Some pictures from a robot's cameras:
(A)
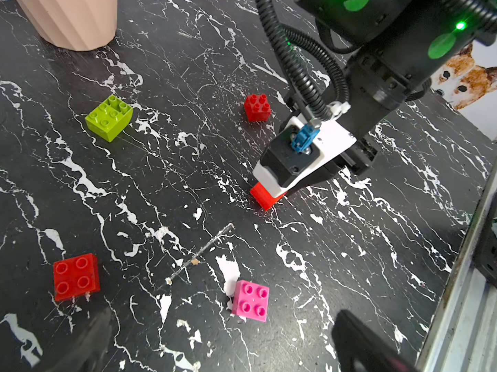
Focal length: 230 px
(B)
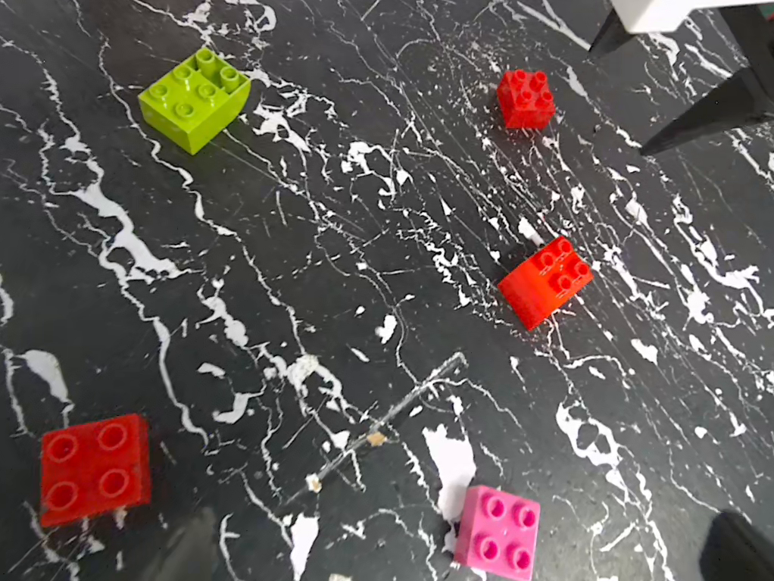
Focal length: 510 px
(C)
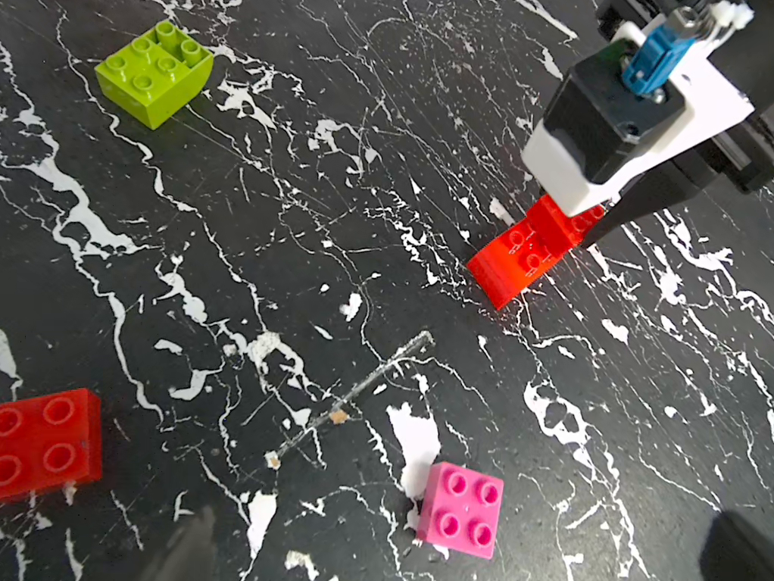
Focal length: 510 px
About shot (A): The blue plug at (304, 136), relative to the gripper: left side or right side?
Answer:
right
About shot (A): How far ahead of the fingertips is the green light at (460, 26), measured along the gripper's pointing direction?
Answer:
4.2 inches
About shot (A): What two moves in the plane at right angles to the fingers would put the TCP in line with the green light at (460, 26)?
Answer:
right 5.7 inches and up 4.3 inches
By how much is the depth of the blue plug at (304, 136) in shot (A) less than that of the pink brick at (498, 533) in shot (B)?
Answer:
1.3 inches
